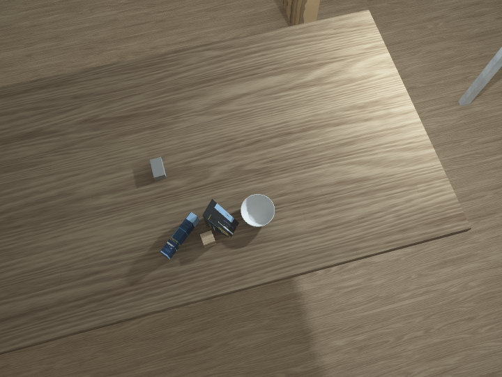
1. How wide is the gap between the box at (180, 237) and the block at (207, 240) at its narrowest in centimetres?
Approximately 3 centimeters.
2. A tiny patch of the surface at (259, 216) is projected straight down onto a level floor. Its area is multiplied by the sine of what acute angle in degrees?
Approximately 90 deg.
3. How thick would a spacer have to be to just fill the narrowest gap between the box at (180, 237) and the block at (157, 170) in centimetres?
Approximately 13 centimeters.
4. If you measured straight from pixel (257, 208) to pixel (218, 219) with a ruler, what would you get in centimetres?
Approximately 11 centimeters.
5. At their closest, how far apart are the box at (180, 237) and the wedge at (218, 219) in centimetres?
Approximately 2 centimeters.
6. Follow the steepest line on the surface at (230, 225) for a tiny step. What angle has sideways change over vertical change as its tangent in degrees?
Approximately 39 deg.
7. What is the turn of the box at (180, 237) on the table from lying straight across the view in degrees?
Approximately 55 deg.
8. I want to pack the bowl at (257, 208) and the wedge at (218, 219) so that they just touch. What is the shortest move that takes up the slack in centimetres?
Approximately 2 centimeters.
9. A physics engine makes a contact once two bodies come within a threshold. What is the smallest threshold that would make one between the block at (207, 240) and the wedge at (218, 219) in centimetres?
Approximately 1 centimeter.
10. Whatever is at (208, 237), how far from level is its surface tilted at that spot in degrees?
Approximately 0 deg.
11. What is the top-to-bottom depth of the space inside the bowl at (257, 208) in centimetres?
Approximately 3 centimeters.
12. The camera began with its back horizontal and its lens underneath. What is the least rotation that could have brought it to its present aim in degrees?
Approximately 22 deg.
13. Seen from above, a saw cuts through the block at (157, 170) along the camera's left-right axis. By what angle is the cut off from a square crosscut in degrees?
Approximately 16 deg.
